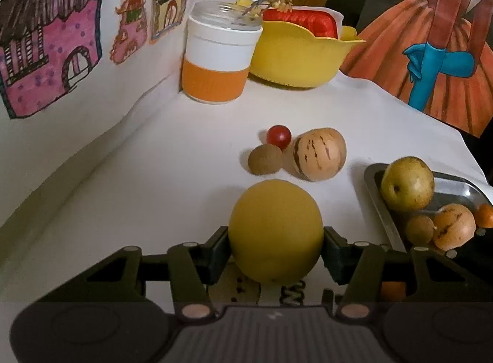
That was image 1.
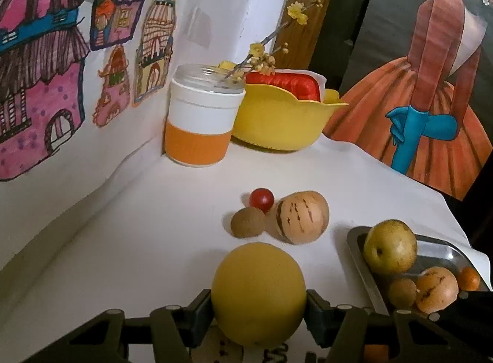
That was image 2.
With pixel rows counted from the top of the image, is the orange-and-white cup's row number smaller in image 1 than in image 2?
yes
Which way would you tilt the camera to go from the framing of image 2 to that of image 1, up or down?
down
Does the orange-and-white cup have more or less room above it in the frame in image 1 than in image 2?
less
